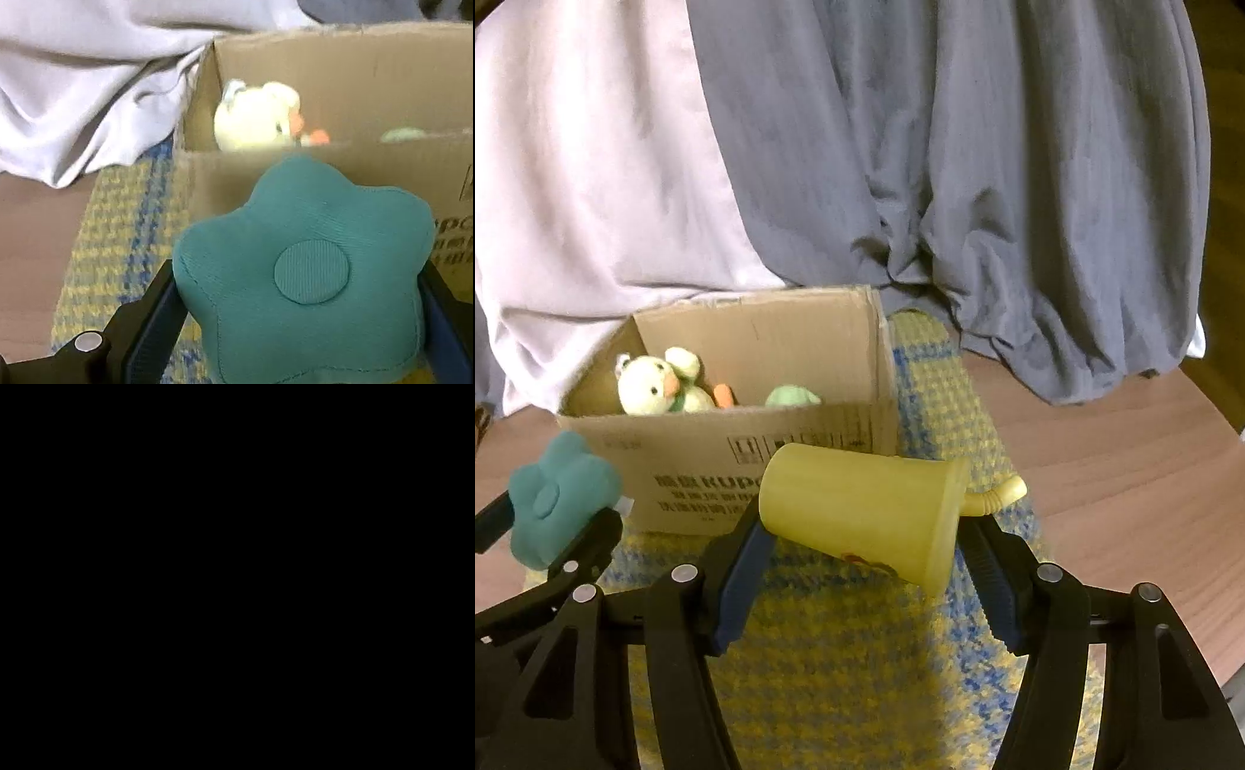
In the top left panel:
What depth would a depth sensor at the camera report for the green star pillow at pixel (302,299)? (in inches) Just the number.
3.8
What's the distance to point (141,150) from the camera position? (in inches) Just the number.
17.6
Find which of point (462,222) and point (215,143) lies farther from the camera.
point (215,143)
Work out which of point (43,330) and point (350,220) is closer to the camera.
point (350,220)
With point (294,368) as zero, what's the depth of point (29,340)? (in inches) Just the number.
7.9
